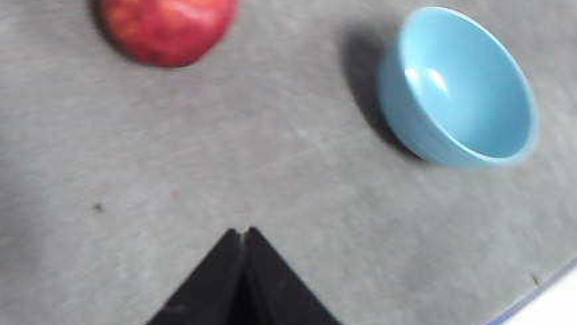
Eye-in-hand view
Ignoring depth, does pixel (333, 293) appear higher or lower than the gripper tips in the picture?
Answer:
Lower.
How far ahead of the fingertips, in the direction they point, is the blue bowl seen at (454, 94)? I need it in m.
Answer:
0.348 m.
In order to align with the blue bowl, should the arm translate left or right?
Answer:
Right.
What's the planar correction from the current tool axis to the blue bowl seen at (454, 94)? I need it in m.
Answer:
0.166 m to the right and 0.095 m down.
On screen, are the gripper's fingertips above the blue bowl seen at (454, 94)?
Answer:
No.
